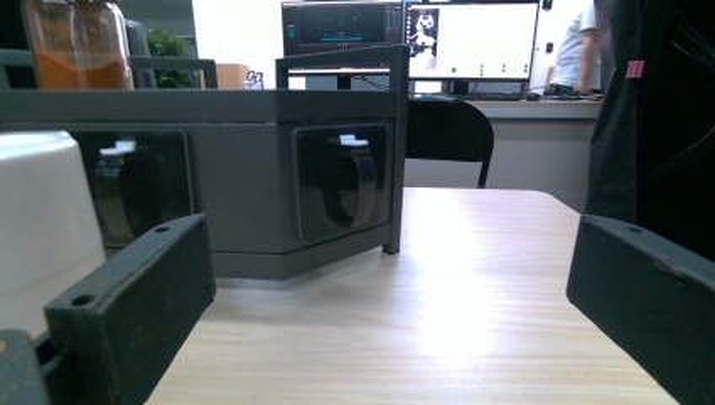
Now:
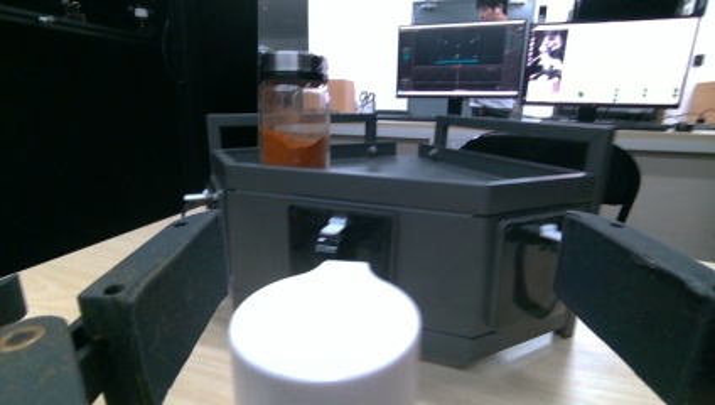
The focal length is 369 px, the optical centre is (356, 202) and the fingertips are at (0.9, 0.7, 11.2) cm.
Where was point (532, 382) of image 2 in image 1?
[350, 290]
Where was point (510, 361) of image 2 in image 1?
[333, 278]
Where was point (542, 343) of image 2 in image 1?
[369, 260]
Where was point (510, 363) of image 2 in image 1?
[333, 279]
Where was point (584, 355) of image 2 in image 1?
[411, 263]
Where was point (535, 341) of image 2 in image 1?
[361, 258]
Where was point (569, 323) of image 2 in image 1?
[394, 238]
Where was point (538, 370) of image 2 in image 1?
[360, 281]
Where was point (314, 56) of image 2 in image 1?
out of view
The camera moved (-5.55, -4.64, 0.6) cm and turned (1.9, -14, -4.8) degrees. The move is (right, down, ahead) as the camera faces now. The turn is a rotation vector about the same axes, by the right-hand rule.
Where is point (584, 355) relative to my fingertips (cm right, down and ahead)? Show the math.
Same point in image 1: (411, 263)
Lens distortion: small
Corrected for the turn = (411, 263) rotated by (-1.9, 14, 4.8) degrees = (503, 289)
Shift in x = 503 - 584 = -81 px
Pixels from centre = 503 - 356 = 147 px
Depth = (focal length · move right - pixels from centre · move ahead) / shift = (369 · (-5.55) - 147 · 0.6) / (-81) = (-2047.95 - 88.2) / (-81) = -2136.15 / (-81) = 26.4 cm
Right of the camera ≈ 16.5 cm
Down from the camera ≈ 11.1 cm
From the fingertips = (right, down, depth) - fingertips = (16.5, 11.1, 26.4) - (0.9, 0.7, 11.2) = (15.6, 10.4, 15.2) cm
Between the fingers? no
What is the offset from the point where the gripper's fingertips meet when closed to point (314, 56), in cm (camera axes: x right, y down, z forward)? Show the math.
Same point in image 1: out of view, so can't triangulate
Estimated depth ≈ 30.2 cm
Right of the camera = (x - centre x) · depth / focal length = (314 - 356) · 30.2 / 369 = -3.4 cm
Down from the camera = (y - centre y) · depth / focal length = (56 - 202) · 30.2 / 369 = -11.9 cm
From the fingertips = (right, down, depth) - fingertips = (-3.4, -11.9, 30.2) - (0.9, 0.7, 11.2) = (-4.3, -12.6, 19.0) cm
Between the fingers? no
